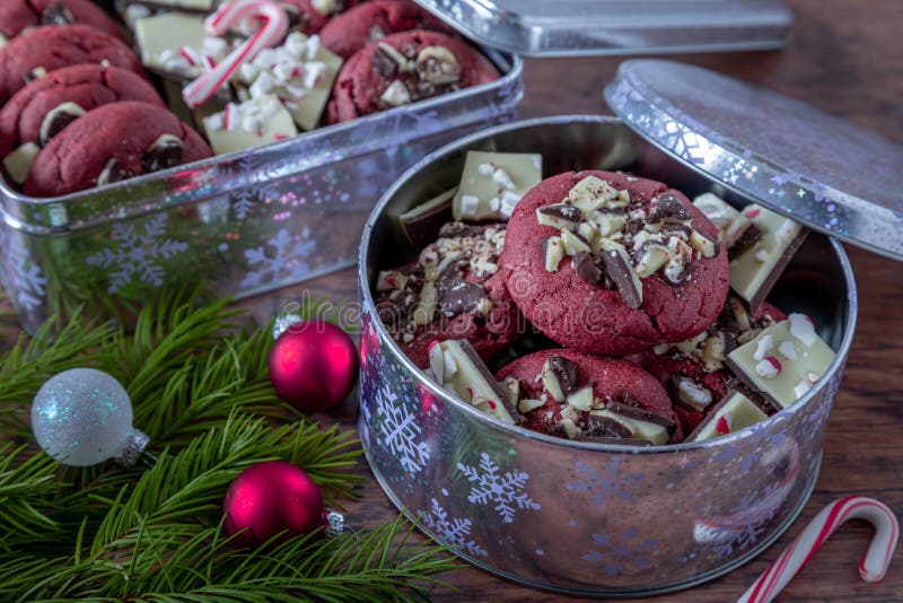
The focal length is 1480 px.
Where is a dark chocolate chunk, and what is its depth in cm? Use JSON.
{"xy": [614, 440], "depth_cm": 53.5}
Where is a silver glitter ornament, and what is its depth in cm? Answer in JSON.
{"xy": [86, 419], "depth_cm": 55.6}
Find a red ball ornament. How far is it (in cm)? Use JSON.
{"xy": [272, 504], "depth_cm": 54.7}
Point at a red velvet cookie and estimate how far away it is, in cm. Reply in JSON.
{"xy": [612, 263], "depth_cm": 55.3}
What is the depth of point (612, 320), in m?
0.552
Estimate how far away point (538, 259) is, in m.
0.561
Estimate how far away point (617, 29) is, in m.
0.701
